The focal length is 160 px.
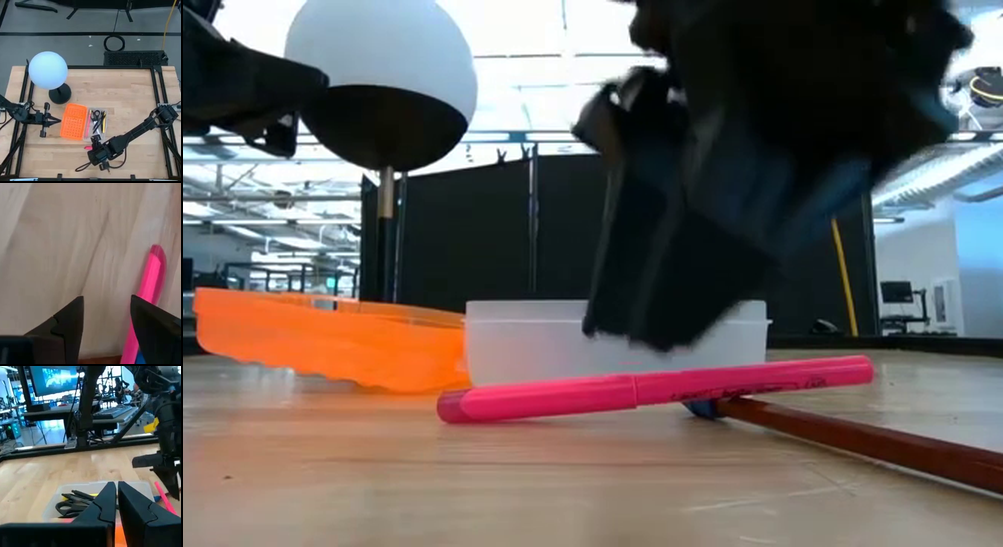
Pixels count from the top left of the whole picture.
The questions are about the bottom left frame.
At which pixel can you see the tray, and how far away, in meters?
(88, 498), 0.382 meters

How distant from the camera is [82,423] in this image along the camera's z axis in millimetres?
660

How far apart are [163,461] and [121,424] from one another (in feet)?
2.486

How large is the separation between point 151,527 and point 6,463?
0.769 metres

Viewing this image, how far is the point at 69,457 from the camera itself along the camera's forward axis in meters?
0.696

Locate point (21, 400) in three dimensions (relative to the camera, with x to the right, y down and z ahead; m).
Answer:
(-1.872, -1.546, 4.560)

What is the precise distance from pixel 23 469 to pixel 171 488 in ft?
1.731

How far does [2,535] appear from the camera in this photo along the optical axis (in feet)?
0.122

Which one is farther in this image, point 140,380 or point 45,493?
point 45,493

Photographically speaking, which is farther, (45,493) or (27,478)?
(27,478)

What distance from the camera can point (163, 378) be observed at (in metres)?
0.288

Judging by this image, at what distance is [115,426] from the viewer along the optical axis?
39.67 inches

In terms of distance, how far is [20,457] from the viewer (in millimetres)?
763

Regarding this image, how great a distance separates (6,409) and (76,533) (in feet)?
15.955

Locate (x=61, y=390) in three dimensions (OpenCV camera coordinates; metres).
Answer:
(-0.242, -0.548, 1.368)

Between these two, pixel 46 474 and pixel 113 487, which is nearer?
pixel 113 487

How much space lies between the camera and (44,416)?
1.250 m

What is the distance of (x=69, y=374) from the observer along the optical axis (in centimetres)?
147.0
